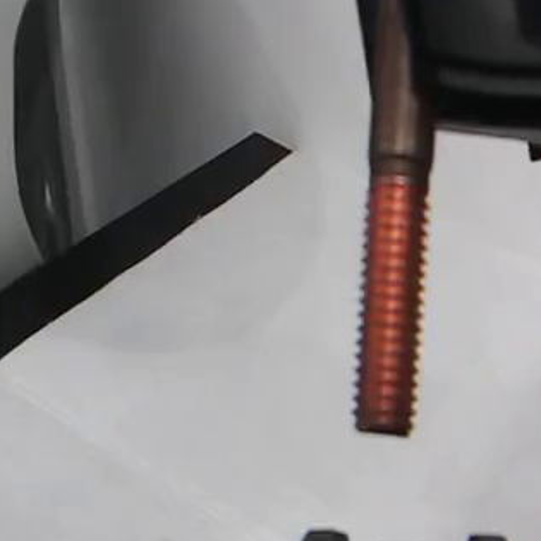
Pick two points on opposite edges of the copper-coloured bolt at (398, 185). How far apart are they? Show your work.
Real size ≈ 4.3 cm
Edge pixels: (387, 433), (406, 24)
Size in pixels = √((406 − 387)² + (433 − 24)²) = 409 px
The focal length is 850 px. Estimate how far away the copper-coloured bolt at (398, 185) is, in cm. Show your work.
Depth = focal length × real size / size in pixels = 850 × 4.3 / 409 = 8.9 cm
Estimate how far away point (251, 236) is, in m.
0.641
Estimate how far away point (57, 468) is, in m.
0.441
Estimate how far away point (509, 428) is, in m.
0.514
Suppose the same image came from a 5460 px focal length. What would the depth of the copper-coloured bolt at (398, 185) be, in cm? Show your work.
Depth = focal length × real size / size in pixels = 5460 × 4.3 / 409 = 57.4 cm
